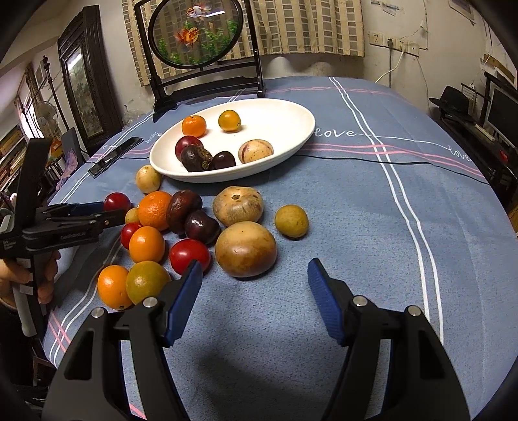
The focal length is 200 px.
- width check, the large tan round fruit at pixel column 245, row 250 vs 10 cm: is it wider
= nope
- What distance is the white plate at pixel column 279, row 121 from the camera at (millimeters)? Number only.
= 310
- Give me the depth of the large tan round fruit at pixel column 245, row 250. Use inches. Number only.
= 5.2
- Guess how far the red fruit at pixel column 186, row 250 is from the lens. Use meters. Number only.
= 0.142
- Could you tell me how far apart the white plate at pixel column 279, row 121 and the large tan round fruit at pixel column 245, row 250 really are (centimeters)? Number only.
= 25.6
